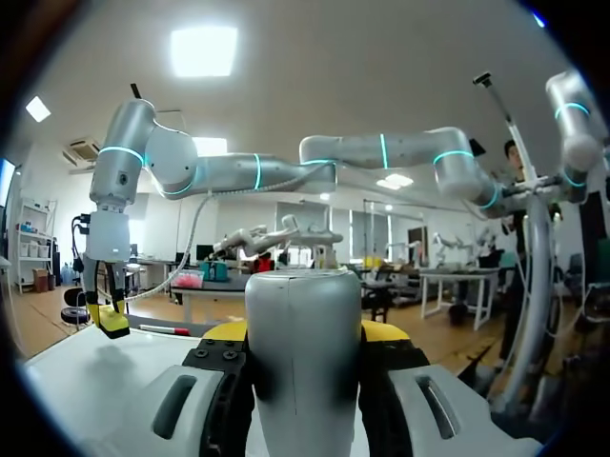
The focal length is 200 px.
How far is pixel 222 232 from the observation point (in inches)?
174.80

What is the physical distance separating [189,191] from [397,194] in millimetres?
4449

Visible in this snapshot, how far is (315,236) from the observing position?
6.090 ft

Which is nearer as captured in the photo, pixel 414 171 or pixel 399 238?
pixel 414 171

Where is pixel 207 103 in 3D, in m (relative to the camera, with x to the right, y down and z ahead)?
(-1.186, -1.535, 1.742)

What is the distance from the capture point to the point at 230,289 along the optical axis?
4.065 ft

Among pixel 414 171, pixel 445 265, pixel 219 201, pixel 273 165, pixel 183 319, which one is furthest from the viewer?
pixel 219 201

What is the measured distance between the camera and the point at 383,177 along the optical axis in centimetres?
380.6

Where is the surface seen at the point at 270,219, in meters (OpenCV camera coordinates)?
(-0.989, -0.404, 4.977)

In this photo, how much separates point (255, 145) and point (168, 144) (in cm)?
292.7

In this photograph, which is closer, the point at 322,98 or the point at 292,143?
the point at 322,98

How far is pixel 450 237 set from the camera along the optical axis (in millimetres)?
3483

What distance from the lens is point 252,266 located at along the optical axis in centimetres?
419.3

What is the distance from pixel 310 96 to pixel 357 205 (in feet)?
11.967

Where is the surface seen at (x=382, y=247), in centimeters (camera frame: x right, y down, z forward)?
(184.4, 29.1, 488.0)

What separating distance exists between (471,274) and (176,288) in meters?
3.532

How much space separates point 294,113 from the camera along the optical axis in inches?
84.12

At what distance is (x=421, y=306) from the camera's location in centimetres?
343.3

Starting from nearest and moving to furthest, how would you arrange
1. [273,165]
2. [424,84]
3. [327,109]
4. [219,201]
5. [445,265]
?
[273,165], [424,84], [327,109], [445,265], [219,201]

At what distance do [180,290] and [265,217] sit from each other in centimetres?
394.8

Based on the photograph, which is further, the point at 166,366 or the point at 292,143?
the point at 292,143

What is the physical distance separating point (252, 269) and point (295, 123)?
3.032 m

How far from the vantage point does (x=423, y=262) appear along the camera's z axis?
173.26 inches
